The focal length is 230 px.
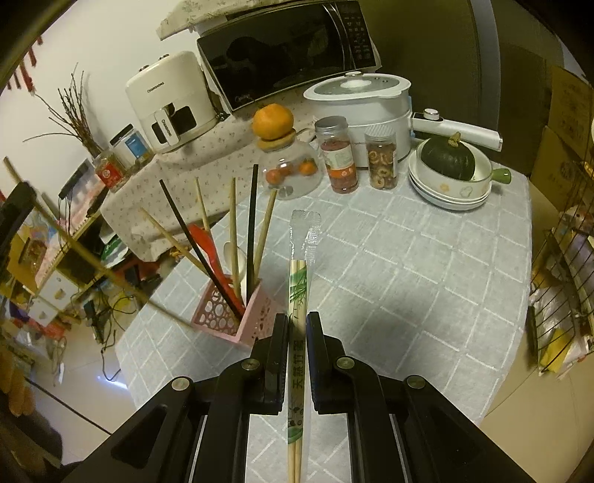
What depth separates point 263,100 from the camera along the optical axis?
520mm

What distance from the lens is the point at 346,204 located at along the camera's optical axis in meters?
0.42

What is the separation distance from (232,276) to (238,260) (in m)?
0.02

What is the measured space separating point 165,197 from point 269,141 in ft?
1.44

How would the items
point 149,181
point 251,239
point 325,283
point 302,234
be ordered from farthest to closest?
point 149,181 > point 325,283 > point 251,239 > point 302,234

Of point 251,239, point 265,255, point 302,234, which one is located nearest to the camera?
point 302,234

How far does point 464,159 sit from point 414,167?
0.10 metres

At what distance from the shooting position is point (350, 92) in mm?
349

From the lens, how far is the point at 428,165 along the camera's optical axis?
311 millimetres

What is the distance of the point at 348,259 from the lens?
35.2 cm

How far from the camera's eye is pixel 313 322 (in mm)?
111

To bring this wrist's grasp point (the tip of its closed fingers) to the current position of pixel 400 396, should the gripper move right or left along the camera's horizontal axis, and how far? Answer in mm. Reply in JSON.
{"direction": "right", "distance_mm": 36}

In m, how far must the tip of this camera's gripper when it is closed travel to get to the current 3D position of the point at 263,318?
0.15

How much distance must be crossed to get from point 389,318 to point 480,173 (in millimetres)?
299

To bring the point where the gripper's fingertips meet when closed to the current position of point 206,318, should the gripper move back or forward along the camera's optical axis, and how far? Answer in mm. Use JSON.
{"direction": "forward", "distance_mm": 136}

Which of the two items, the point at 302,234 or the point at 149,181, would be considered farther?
the point at 149,181

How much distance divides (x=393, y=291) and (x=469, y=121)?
1.978ft

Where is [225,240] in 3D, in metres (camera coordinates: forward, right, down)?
(0.464, -0.153, -0.044)

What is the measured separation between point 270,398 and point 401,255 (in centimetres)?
31.2

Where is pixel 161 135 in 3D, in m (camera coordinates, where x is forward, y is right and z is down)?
(0.503, -0.398, -0.367)

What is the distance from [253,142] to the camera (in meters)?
0.61

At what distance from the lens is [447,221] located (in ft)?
1.08

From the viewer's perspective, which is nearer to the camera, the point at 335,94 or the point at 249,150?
the point at 335,94

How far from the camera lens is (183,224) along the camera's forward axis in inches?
9.01

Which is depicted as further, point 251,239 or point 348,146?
point 348,146

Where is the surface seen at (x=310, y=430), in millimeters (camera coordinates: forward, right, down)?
(225, 14, 208)

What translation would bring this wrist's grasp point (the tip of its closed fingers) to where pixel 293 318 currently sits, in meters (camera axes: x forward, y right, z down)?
(-0.011, -0.004, -0.007)
